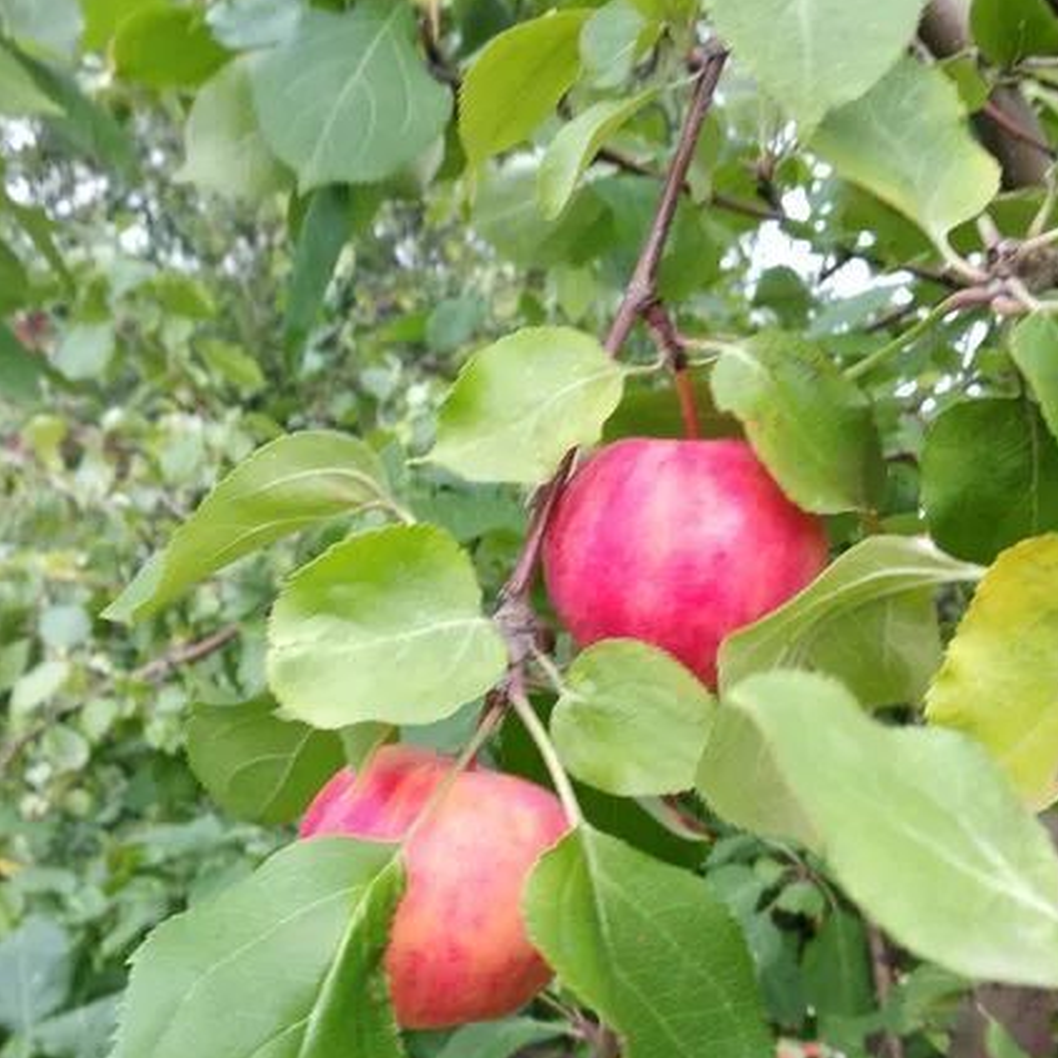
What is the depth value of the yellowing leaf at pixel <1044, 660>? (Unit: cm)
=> 45.5 centimeters.
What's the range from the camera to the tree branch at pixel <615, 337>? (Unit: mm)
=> The camera is 520 millimeters from the tree branch at pixel <615, 337>.
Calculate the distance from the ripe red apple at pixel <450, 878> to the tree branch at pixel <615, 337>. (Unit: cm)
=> It's about 12.5 centimeters.
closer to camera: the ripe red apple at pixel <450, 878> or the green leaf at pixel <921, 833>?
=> The green leaf, by the look of it.
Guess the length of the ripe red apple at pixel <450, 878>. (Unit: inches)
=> I'd say 2.4 inches.
